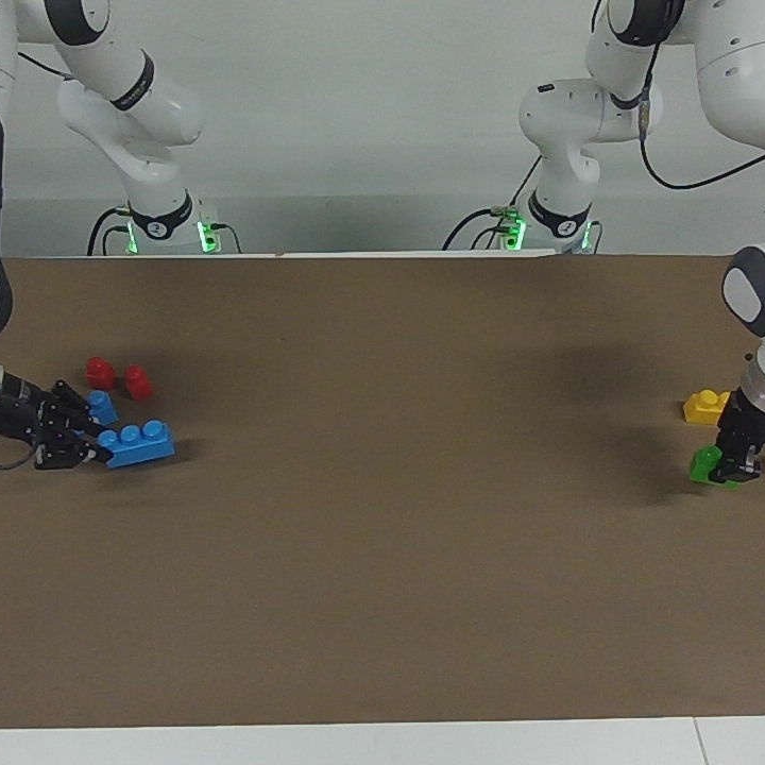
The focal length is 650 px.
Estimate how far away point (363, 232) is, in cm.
202.2
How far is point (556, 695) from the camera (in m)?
0.804
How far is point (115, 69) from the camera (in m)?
0.985
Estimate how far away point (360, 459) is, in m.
0.995
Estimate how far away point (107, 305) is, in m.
1.167
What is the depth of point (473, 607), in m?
0.869
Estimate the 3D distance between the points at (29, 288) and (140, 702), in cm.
75.9
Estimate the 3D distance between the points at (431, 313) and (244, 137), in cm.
88.9
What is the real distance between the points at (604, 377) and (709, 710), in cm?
50.0
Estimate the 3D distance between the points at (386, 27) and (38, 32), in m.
0.933
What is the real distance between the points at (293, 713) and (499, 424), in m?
0.513
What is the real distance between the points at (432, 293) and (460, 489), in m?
0.398
